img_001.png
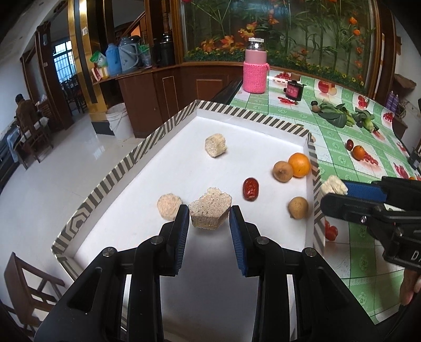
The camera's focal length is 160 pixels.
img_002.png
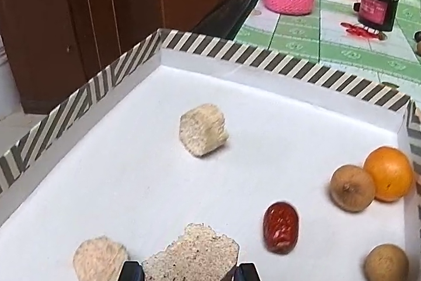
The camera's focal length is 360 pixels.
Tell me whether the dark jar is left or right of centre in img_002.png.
Right.
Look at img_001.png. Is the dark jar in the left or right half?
Right.
